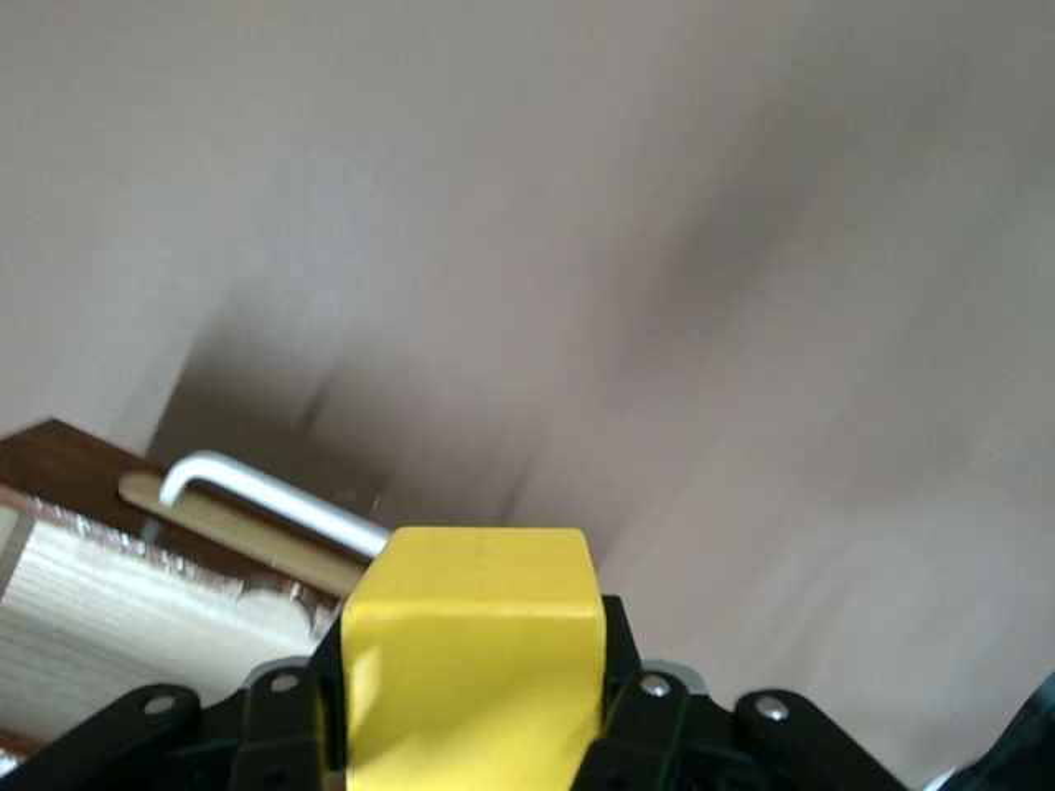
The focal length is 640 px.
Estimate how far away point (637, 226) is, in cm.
46.4
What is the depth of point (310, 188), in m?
0.441
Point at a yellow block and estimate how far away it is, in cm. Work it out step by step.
Position in the image: (473, 625)
Edge pixels: (343, 659), (604, 659)
Size in pixels = 604 - 343 = 261 px
Real size ≈ 5.3 cm
Distance from the camera = focal length * real size / size in pixels = 640 * 5.3 / 261 = 13.0 cm
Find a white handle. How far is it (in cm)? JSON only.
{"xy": [327, 519], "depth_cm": 35.1}
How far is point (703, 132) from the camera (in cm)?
44.9
